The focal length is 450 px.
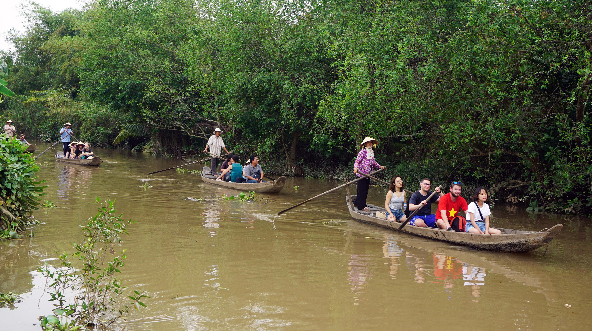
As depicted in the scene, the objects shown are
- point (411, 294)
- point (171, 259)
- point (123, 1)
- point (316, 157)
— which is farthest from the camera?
point (123, 1)

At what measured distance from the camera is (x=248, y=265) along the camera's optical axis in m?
5.55

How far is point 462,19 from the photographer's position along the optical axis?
38.2 ft

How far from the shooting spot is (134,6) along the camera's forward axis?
2511 centimetres

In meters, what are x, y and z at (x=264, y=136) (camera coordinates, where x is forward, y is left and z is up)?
(19.44, 1.36, 1.29)

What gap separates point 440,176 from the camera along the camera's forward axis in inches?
544

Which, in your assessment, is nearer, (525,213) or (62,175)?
(525,213)

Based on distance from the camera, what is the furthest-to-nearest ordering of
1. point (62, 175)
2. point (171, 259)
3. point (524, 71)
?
point (62, 175) > point (524, 71) > point (171, 259)

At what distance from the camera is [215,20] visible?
70.7 feet

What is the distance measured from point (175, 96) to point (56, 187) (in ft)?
40.9

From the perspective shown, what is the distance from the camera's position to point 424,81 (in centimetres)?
1147

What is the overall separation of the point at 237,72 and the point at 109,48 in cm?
1117

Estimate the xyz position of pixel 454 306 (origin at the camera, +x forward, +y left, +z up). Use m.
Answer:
(4.44, -1.57, -1.41)

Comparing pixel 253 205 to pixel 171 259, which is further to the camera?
pixel 253 205

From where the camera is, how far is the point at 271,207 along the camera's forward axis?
33.7ft

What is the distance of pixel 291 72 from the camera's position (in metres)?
16.7

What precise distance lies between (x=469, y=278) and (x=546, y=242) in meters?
1.63

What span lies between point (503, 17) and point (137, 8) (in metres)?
21.1

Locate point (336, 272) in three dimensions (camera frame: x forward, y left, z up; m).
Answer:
(5.47, -0.50, -1.31)

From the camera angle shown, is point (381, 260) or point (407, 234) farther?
point (407, 234)

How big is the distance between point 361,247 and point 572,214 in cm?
683

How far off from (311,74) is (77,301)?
43.7 feet

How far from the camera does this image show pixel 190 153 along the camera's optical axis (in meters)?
27.0
